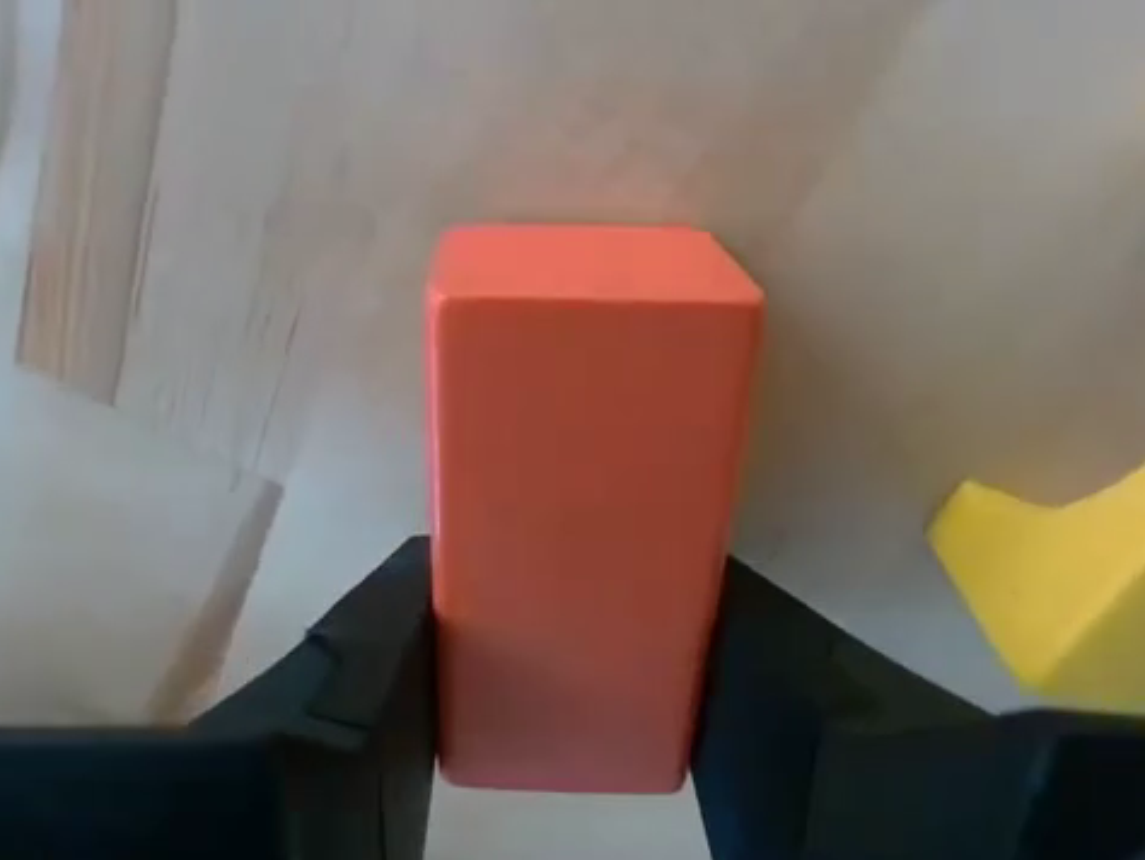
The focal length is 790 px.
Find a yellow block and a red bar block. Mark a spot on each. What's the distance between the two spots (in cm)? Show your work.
Yellow block: at (1102, 580), depth: about 7.7 cm
Red bar block: at (593, 317), depth: about 6.9 cm
Gap across the image: about 5.8 cm
Depth gap = 7.7 - 6.9 = 0.8 cm
Distance = sqrt(gap across the image^2 + depth gap^2) = sqrt(5.8^2 + 0.8^2) = 5.9 cm
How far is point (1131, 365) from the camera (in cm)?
9.2
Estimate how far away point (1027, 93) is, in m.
0.081
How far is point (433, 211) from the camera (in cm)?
9.6
